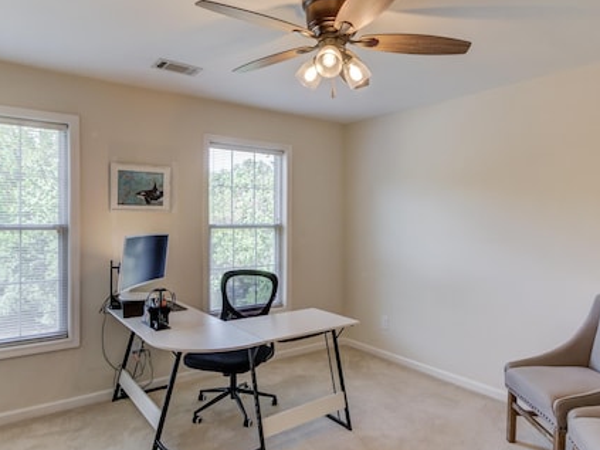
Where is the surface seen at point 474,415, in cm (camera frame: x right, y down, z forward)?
(129, 139, 297)

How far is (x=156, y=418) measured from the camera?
2702 mm

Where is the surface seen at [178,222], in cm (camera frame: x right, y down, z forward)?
(-107, -3, 375)

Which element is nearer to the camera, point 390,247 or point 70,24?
point 70,24

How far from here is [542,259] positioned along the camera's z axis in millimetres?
2999

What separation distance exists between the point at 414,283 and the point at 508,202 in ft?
3.97

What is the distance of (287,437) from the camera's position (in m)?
2.71

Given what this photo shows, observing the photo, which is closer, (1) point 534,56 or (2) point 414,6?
(2) point 414,6

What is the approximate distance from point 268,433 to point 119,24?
251 centimetres

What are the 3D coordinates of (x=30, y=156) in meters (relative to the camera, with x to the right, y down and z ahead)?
(-1.95, -0.50, 3.15)

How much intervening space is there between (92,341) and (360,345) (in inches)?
103

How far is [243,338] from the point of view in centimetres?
249

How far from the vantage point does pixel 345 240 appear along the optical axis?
481cm

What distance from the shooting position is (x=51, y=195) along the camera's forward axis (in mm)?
3226

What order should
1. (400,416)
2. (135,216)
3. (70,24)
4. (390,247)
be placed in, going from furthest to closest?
(390,247), (135,216), (400,416), (70,24)

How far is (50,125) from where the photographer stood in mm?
3204

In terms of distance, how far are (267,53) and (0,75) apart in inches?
73.9

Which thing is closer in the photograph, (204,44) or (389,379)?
(204,44)

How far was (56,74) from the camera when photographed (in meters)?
3.19

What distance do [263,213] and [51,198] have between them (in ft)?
6.04

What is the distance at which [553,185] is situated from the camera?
115 inches

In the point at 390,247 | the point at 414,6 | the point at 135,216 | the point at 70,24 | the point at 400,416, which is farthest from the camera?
the point at 390,247

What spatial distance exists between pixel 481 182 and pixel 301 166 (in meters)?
1.88
